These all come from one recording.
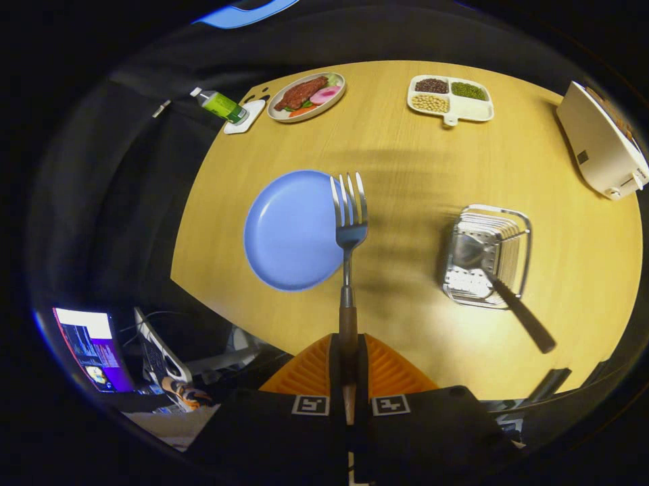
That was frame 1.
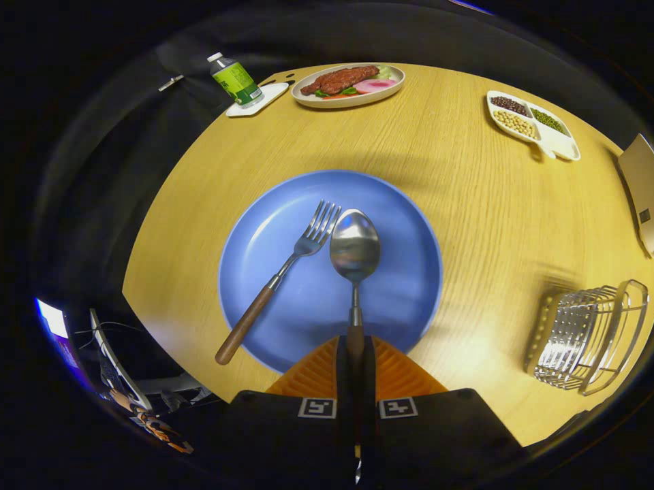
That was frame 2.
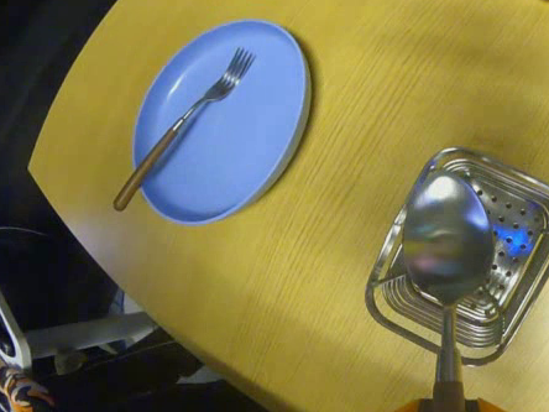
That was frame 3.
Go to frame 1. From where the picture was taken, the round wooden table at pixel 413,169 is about 11.2 inches away.
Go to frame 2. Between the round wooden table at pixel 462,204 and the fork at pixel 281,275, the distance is 7.4 inches.
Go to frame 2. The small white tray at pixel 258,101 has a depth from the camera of 14.6 inches.
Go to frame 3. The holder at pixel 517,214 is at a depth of 8.2 inches.
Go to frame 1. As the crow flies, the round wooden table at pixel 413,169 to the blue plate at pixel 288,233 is 8.7 inches.
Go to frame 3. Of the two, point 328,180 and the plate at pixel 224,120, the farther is the plate at pixel 224,120.
